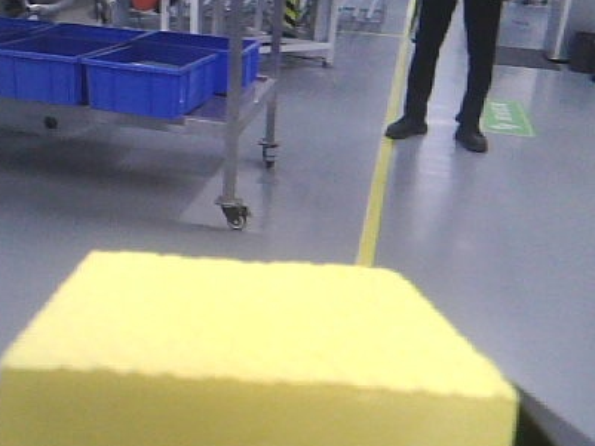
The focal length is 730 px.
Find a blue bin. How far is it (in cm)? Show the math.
Pixel: (141, 77)
Edges: (86, 71), (213, 88)
Span in pixels = sqrt((213 - 86)^2 + (88 - 71)^2) = 128 px
Physical span: about 45.5 cm
Depth = focal length * physical span / span in pixels = 730 * 45.5 / 128 = 259.5 cm
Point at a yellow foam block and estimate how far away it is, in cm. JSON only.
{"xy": [230, 436], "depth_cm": 7.5}
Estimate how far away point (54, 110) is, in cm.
249.7
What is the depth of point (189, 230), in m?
2.537
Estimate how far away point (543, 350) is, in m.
1.959
